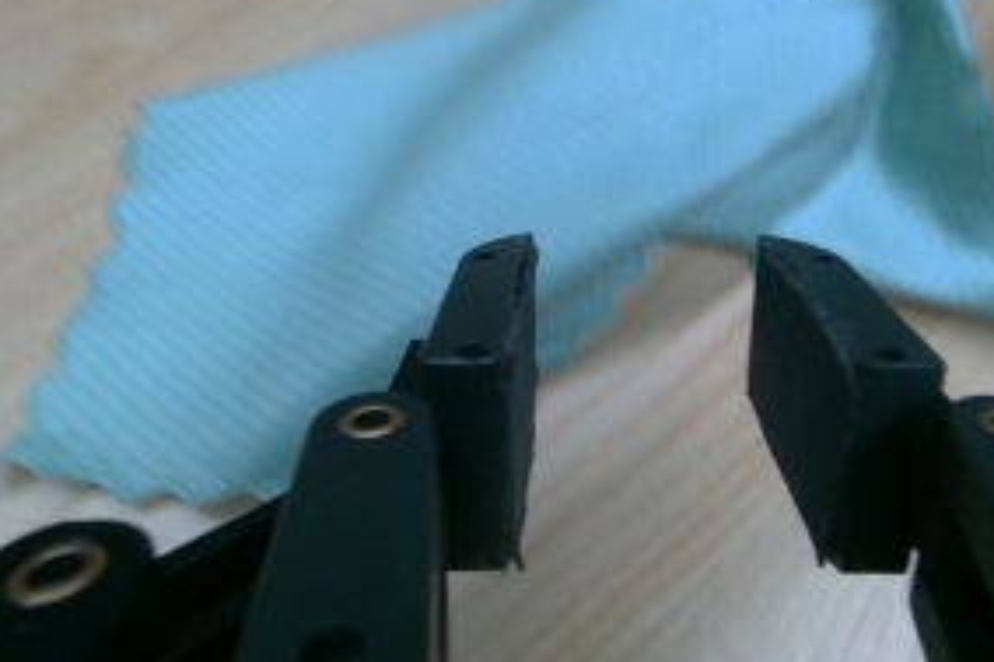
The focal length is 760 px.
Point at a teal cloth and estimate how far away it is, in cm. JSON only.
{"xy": [582, 134], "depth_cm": 15.5}
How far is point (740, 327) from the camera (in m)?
0.163
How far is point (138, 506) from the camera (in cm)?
13.3
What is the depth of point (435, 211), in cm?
15.0
